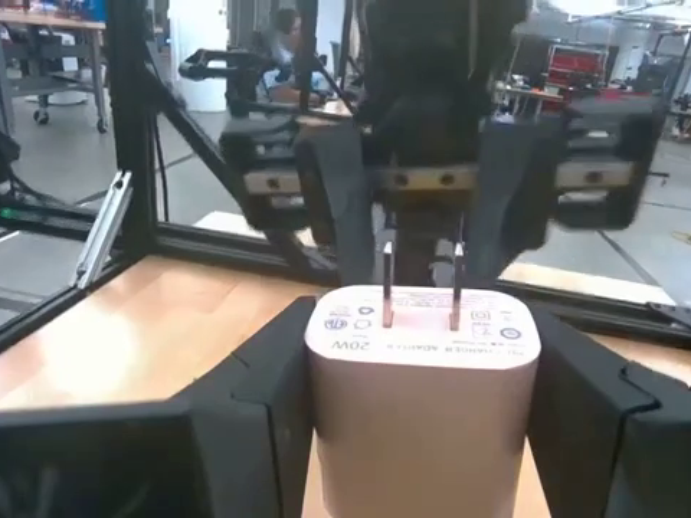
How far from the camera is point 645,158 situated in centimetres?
17.6

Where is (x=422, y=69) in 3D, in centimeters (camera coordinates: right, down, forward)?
(3.2, -7.9, 19.2)

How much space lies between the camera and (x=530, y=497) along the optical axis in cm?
33.5

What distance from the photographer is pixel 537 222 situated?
186mm

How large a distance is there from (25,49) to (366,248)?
198.22 inches

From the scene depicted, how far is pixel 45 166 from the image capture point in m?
3.196

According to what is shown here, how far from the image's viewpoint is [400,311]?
9.4cm

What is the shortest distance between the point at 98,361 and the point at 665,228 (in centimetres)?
435.3

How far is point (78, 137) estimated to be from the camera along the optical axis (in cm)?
398.4

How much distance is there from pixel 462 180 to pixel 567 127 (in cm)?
4.6

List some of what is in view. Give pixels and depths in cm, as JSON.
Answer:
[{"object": "white charger", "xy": [422, 377], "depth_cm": 8.0}]

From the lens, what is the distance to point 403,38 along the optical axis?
187 mm

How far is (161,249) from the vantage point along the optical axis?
2.069 feet

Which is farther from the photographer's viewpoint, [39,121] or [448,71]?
[39,121]

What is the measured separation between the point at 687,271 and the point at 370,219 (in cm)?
353.9

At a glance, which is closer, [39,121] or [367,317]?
[367,317]

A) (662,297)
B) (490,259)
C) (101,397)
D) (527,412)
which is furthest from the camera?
(662,297)

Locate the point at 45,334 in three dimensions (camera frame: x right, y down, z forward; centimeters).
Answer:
(-28.2, 7.1, 45.6)
